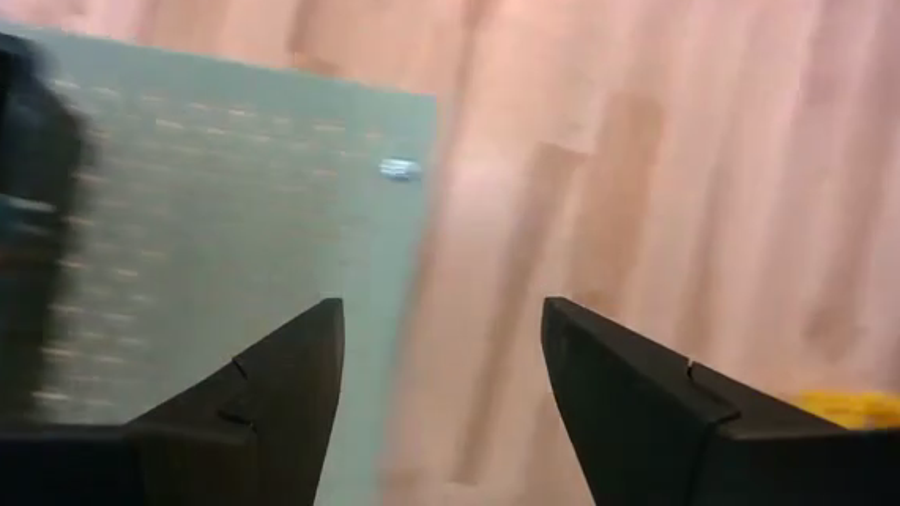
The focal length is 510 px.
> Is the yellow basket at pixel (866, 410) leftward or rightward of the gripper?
right
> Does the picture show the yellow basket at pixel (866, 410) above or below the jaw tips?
below
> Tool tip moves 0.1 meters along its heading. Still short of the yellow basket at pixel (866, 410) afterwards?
yes
